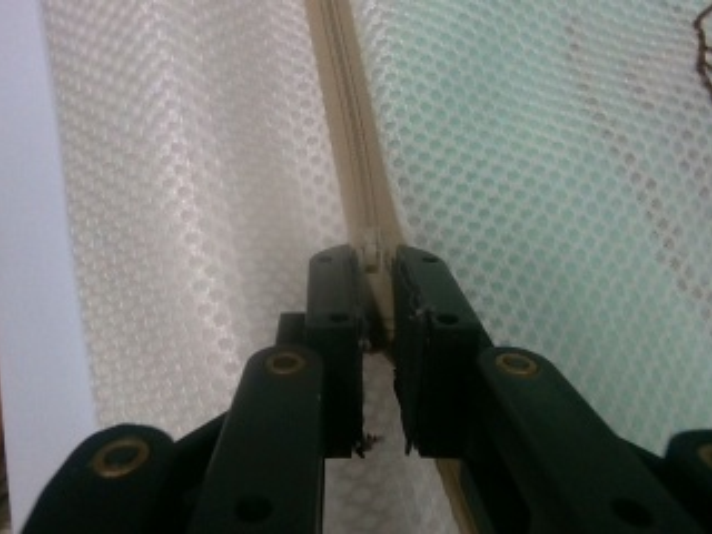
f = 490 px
i need the depth for the spot at column 272, row 103
Answer: 13.4 cm
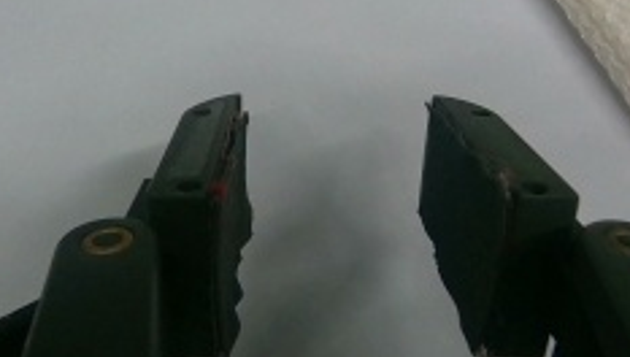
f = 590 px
i need the depth for the spot at column 450, row 347
Answer: 11.9 cm
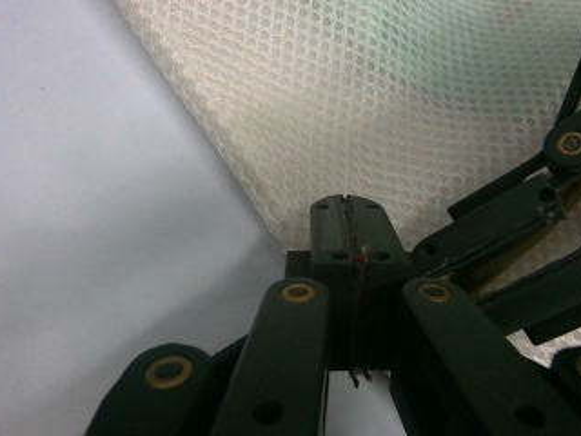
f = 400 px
i need the depth for the spot at column 135, row 351
Answer: 10.0 cm
